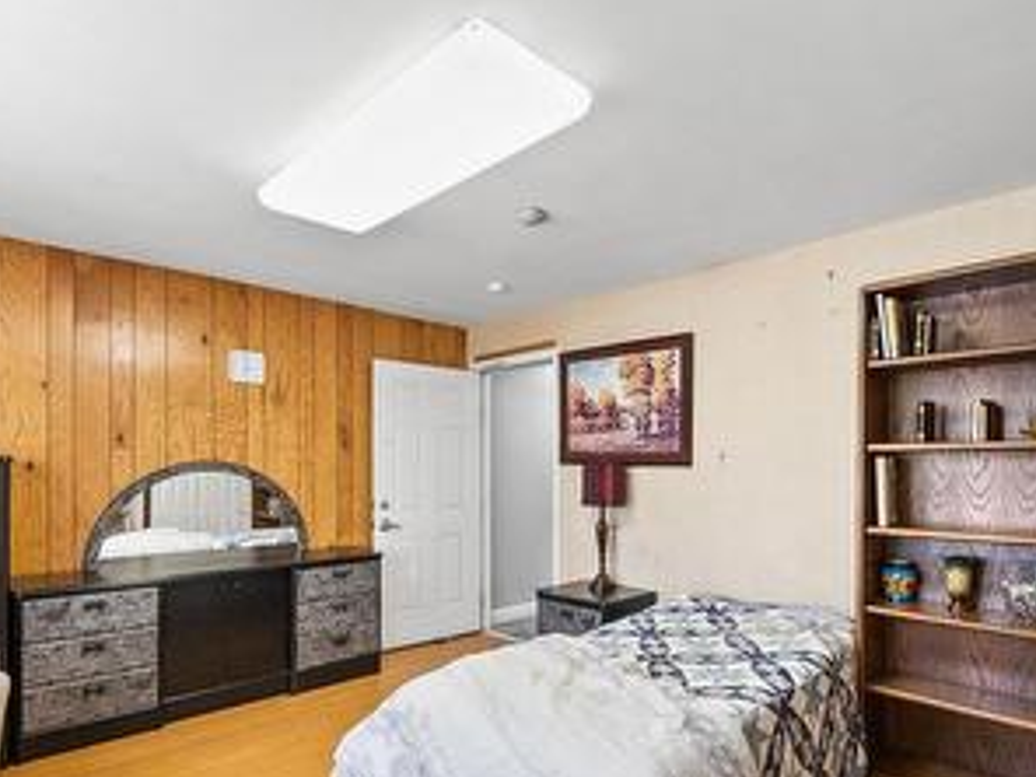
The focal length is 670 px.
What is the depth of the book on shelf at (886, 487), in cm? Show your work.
Edges: (886, 454), (886, 528)
Real size ≈ 30.0 cm
Size in the image = 528 − 454 = 74 px
Distance from the camera = focal length × real size / size in the image = 670 × 30.0 / 74 = 271.6 cm
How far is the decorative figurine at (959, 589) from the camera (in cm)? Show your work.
Edges: (962, 554), (962, 617)
Real size ≈ 24.2 cm
Size in the image = 617 − 554 = 63 px
Distance from the camera = focal length × real size / size in the image = 670 × 24.2 / 63 = 257.4 cm
